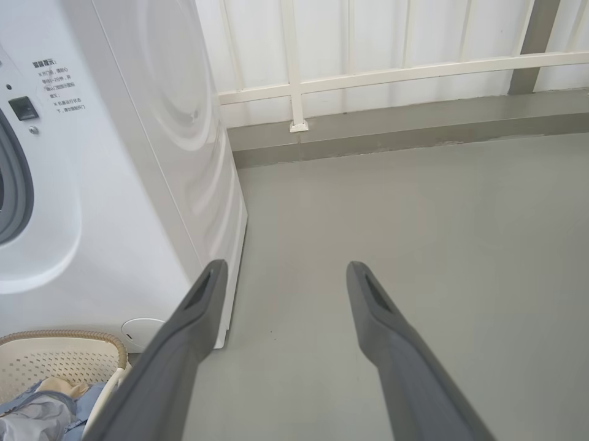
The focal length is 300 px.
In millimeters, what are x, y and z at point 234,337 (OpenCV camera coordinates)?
(-112, 219, 565)

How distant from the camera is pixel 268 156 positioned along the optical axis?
1.092m

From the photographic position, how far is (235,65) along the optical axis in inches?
40.41

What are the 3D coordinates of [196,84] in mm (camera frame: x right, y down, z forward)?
(-168, -231, 505)

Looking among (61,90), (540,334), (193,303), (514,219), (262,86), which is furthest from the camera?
(262,86)

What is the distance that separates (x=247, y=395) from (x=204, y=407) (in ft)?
0.229

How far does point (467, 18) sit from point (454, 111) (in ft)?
0.948

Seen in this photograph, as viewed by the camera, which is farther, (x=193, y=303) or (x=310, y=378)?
(x=310, y=378)

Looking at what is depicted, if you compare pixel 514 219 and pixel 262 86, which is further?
pixel 262 86

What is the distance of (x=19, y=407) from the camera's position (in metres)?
0.389

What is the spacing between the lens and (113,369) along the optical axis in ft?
1.602

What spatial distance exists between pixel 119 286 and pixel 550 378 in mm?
634

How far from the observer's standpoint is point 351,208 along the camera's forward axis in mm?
835

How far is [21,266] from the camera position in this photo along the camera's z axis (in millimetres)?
413

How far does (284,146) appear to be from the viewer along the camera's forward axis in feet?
3.512

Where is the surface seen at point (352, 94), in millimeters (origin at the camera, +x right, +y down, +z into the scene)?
(224, -491, 1192)

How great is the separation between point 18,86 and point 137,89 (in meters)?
0.108

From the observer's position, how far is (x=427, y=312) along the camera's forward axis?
56.1cm

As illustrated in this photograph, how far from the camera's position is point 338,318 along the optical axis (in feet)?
1.874

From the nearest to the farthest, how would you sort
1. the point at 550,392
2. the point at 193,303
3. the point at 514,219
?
1. the point at 193,303
2. the point at 550,392
3. the point at 514,219

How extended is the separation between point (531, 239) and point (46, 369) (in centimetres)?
97.9

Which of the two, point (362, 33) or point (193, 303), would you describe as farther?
point (362, 33)

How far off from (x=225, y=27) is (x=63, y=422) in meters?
1.069
